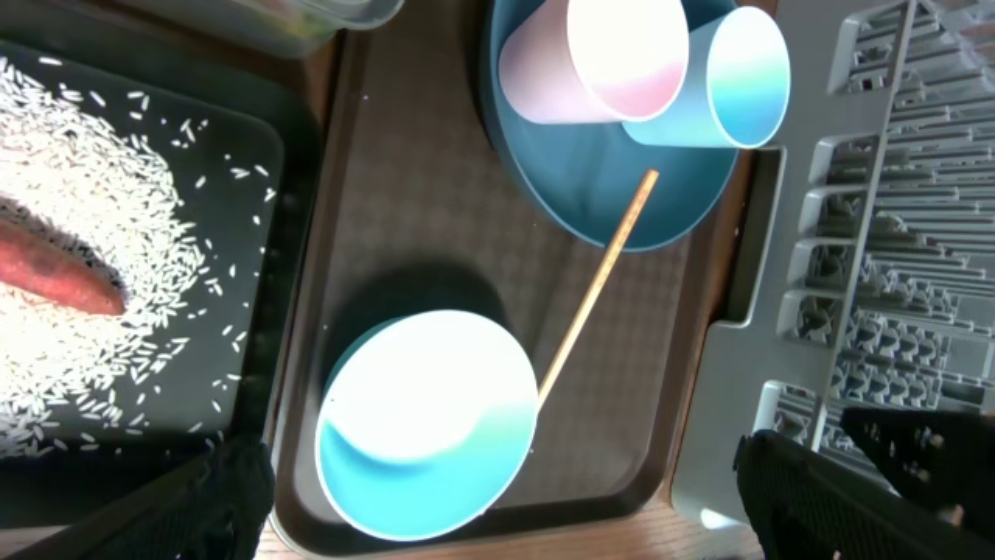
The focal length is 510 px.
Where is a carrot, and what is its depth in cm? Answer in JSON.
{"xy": [42, 271], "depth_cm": 19.0}
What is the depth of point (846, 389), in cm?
53.3
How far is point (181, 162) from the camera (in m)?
0.224
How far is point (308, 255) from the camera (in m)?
0.244
